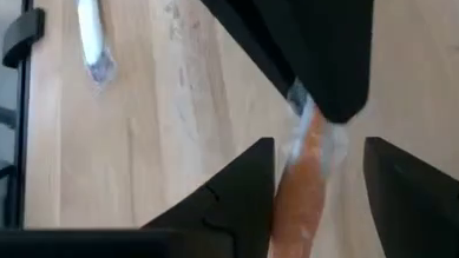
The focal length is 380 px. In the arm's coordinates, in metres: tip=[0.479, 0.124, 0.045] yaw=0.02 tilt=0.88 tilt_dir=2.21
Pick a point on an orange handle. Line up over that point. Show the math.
Orange handle: at (299, 197)
Going straight down, the gripper lands at: (319, 150)
Error right in the image ≈ 0.002 m
Error up in the image ≈ -0.013 m
Image right, in the arm's axes = (cos(yaw), sin(yaw)) = (cos(0.02), sin(0.02)) = (1.000, 0.020)
Image up, in the arm's axes = (-sin(yaw), cos(yaw)) = (-0.020, 1.000)
Move = error right × image right + error up × image up = 0.002 × (1.000, 0.020) + (-0.013) × (-0.020, 1.000) = (0.002, -0.013) m
New position = tip + move = (0.479, 0.124) + (0.002, -0.013) = (0.481, 0.111) m
Distance to move = √(0.002² + (-0.013)²) = 0.013 m
Lined up before moving (within 0.02 m)? 0.013 < 0.02, so yes
